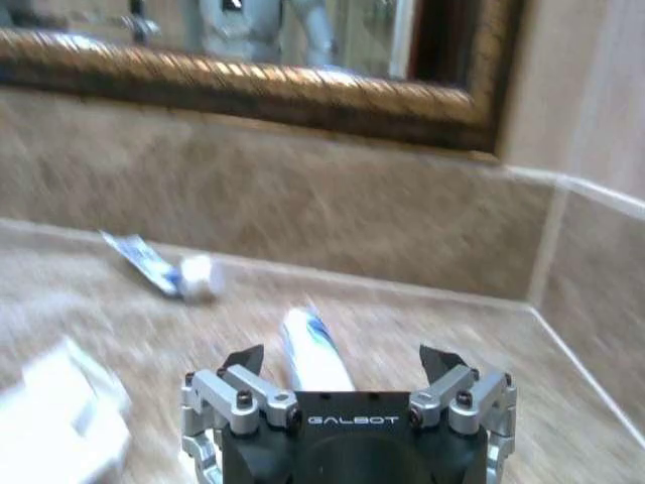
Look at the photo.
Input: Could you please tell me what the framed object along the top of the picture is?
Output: A mirror
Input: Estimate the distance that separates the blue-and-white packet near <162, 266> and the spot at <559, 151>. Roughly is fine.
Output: roughly 46 cm
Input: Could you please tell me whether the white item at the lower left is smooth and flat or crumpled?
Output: It is crumpled.
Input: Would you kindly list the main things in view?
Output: Two blue-and-white tubes, white paper or tissue, a mirror, a tiled counter and a robot gripper
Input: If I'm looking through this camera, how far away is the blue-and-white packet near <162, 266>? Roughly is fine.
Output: roughly 37 cm
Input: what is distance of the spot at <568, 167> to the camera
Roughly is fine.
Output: roughly 37 cm
